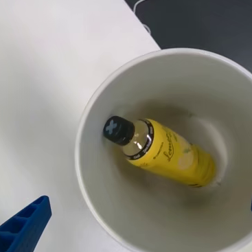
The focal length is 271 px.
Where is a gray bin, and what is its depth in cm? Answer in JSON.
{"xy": [87, 176], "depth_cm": 28.4}
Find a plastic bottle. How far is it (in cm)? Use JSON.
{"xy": [161, 151], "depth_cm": 33.3}
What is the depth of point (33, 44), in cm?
57.5
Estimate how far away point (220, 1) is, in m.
1.33
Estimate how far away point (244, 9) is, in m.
1.31
